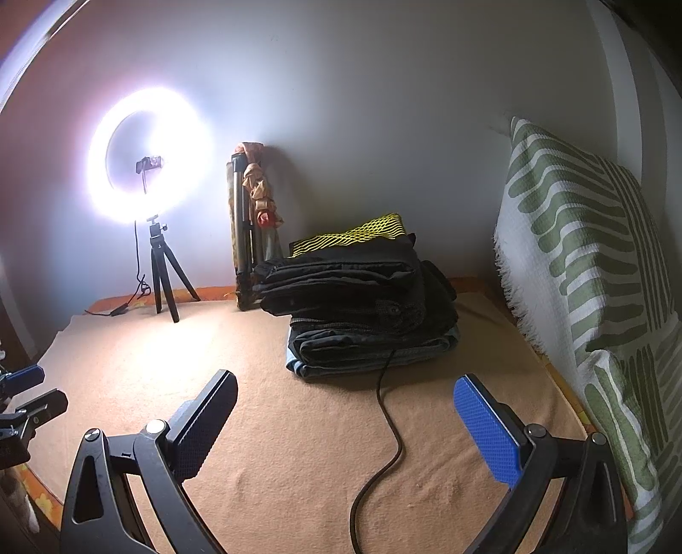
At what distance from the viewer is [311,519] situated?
18.2 cm

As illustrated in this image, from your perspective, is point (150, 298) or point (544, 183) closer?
point (544, 183)

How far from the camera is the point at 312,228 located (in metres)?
0.573

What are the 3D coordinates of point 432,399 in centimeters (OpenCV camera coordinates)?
(12.0, 14.3, 32.5)

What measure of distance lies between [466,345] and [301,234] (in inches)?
16.16

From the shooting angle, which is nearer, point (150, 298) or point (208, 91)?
point (208, 91)

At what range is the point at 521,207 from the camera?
44.0 cm

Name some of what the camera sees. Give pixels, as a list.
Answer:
- green-striped pillow (597, 298)
- black cable (400, 445)

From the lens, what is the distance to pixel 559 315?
1.255 ft

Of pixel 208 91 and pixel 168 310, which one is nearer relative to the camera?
pixel 208 91

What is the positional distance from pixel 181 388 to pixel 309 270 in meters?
0.268

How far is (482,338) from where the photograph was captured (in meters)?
0.443

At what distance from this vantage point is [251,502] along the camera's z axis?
190 millimetres

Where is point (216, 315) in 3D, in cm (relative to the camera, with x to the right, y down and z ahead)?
(-27.0, 4.7, 51.8)

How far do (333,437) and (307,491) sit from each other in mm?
76

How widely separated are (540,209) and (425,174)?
26.4 cm

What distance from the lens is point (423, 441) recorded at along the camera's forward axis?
267mm

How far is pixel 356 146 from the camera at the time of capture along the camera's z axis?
1.615 ft
